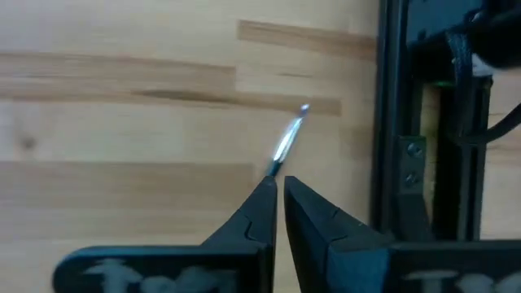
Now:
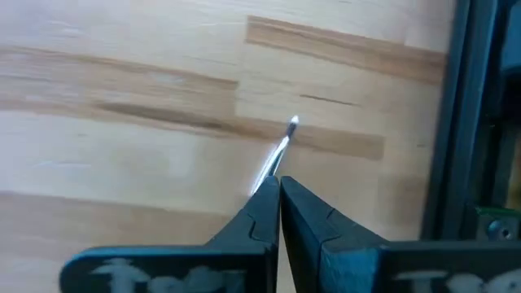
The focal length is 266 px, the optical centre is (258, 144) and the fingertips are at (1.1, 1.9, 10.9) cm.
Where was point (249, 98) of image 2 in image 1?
[244, 78]
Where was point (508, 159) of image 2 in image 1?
[418, 103]
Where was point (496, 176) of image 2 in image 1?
[412, 116]
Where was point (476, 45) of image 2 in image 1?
[393, 30]
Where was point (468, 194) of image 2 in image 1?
[395, 130]
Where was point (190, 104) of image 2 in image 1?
[202, 86]
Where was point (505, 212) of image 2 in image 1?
[418, 138]
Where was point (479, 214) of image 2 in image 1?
[401, 140]
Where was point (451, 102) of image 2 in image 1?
[382, 71]
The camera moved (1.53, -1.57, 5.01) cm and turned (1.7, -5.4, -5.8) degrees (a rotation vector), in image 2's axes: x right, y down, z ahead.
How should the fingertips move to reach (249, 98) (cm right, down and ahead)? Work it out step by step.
Same point in image 1: (244, 78)
Lens distortion: small
Corrected for the turn = (244, 78) rotated by (-1.7, 5.4, 5.8) degrees = (275, 86)
Shift in x = 275 - 249 = 26 px
Pixels from centre = 275 - 258 = 17 px
Depth = (focal length * move right - pixels from centre * move ahead) / shift = (266 * 1.53 - 17 * 5.01) / 26 = (406.98 - 85.17) / 26 = 321.81 / 26 = 12.4 cm
Right of the camera = (x - centre x) * depth / focal length = (249 - 258) * 12.4 / 266 = -0.4 cm
Down from the camera = (y - centre y) * depth / focal length = (98 - 144) * 12.4 / 266 = -2.1 cm
From the fingertips = (right, down, depth) - fingertips = (-0.4, -2.1, 12.4) - (1.1, 1.9, 10.9) = (-1.5, -4.0, 1.5) cm
Would closing now pinch that exact spot? no
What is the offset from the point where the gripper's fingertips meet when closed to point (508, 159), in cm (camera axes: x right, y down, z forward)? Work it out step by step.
Same point in image 1: (418, 103)
Lens distortion: small
Corrected for the turn = (418, 103) rotated by (-1.7, 5.4, 5.8) degrees = (457, 127)
Shift in x = 457 - 508 = -51 px
Pixels from centre = 457 - 258 = 199 px
Depth = (focal length * move right - pixels from centre * move ahead) / shift = (266 * 1.53 - 199 * 5.01) / (-51) = (406.98 - 996.99) / (-51) = -590.01 / (-51) = 11.6 cm
Right of the camera ≈ 11.1 cm
Down from the camera ≈ 0.7 cm
From the fingertips = (right, down, depth) - fingertips = (11.1, 0.7, 11.6) - (1.1, 1.9, 10.9) = (10.0, -1.2, 0.7) cm
Would closing now pinch that exact spot? no
